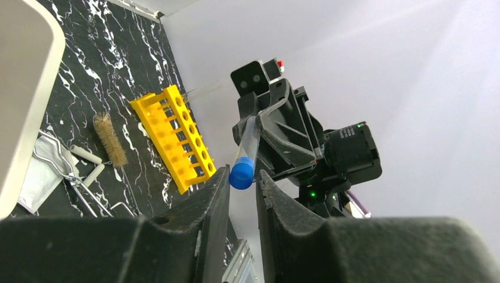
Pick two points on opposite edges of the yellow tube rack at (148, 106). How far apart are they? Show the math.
True size ≈ 9.9 cm
Opposite edges: (156, 148), (195, 126)
Size in the image = √((195 - 156)² + (148 - 126)²) = 45 px
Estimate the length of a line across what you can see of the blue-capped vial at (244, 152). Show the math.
True size ≈ 1.2 cm
Opposite edges: (238, 150), (256, 156)
Size in the image = √((256 - 238)² + (156 - 150)²) = 19 px
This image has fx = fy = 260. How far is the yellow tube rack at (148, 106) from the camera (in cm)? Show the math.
Depth = focal length · true size / size in the image = 260 · 9.9 / 45 = 57.2 cm
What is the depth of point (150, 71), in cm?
62.2
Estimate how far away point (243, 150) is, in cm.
15.7
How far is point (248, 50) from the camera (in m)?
0.728
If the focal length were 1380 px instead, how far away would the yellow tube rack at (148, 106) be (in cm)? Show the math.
Depth = focal length · true size / size in the image = 1380 · 9.9 / 45 = 303.6 cm
